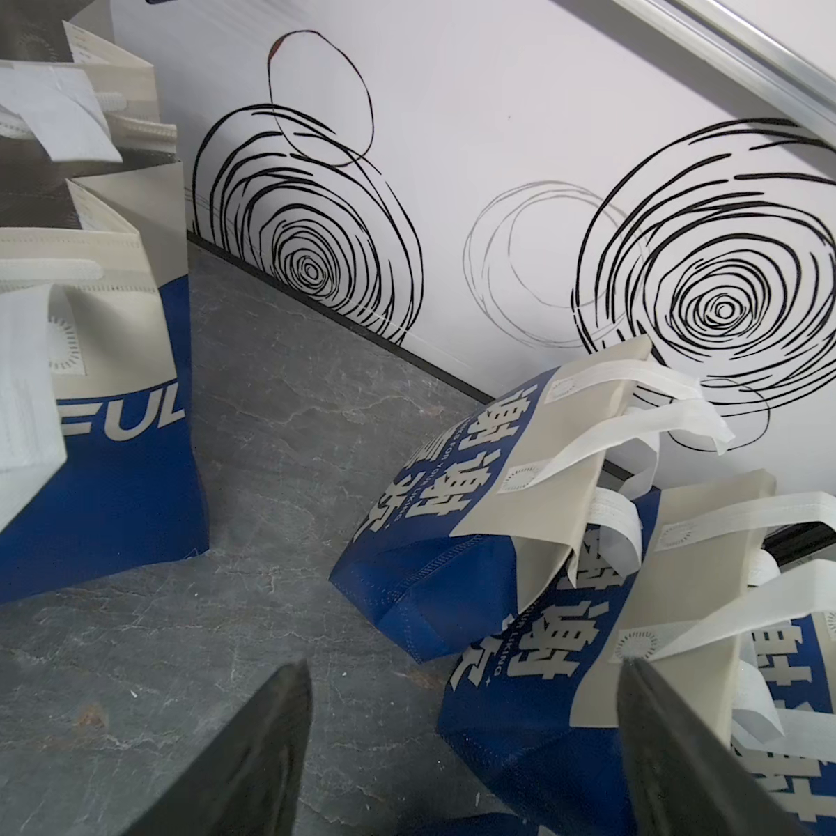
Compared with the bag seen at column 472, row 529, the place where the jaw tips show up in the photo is lower.
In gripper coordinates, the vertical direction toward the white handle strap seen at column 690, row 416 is down.
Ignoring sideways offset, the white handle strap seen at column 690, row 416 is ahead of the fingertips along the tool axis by 20.4 cm.
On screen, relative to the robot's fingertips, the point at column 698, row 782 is lower.
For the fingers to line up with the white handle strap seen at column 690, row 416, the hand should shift 14.1 cm to the right.
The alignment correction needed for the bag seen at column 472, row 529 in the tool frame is 0.2 cm to the right and 8.5 cm down.
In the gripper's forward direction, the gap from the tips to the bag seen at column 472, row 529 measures 14.9 cm.
